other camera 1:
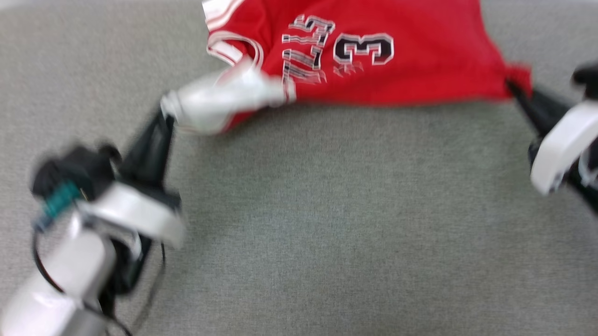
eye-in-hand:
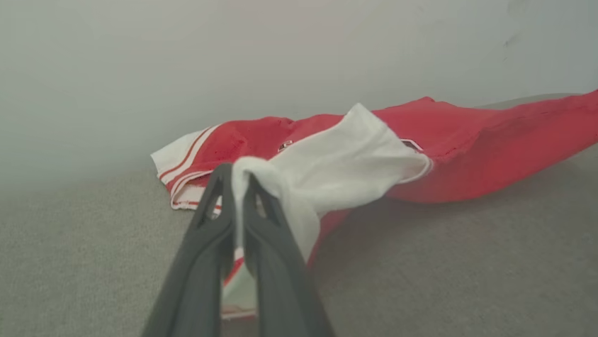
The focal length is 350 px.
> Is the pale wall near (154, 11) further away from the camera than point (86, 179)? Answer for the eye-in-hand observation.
nope
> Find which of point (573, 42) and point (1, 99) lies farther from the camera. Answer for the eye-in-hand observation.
point (573, 42)
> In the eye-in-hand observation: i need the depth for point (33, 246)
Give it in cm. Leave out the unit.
26.4
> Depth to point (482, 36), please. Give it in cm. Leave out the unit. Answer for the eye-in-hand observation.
69.3
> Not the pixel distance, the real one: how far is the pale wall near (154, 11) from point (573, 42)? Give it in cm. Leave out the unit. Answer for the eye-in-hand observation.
90.4
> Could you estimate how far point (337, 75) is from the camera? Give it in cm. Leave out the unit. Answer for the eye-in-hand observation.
60.1
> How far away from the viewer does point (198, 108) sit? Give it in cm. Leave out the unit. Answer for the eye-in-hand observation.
52.2
